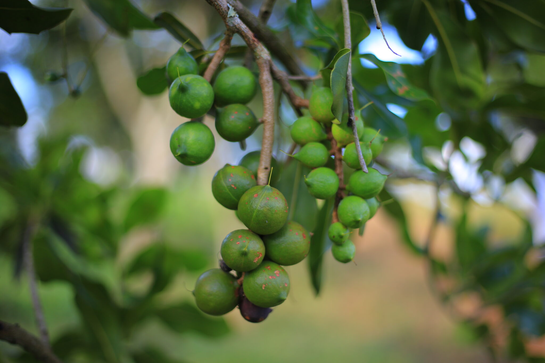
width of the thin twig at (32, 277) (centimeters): 0.7
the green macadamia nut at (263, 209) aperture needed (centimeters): 2.8
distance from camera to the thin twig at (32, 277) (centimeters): 37.3
